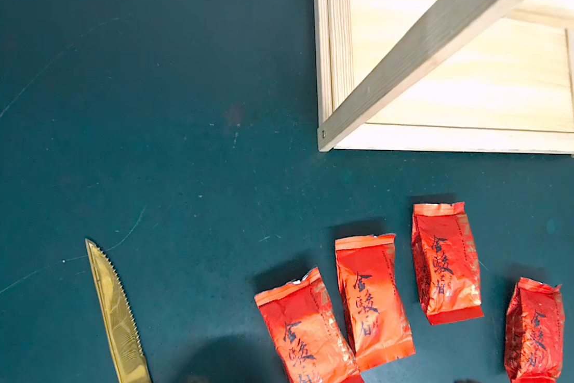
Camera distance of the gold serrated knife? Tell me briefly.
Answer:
Looks like 25.2 cm.
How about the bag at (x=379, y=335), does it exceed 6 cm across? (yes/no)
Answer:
No
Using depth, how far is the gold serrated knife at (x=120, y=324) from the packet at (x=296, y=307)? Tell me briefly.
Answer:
~12.7 cm
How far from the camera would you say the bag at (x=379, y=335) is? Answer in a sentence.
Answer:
The bag at (x=379, y=335) sits about 29.0 cm away.
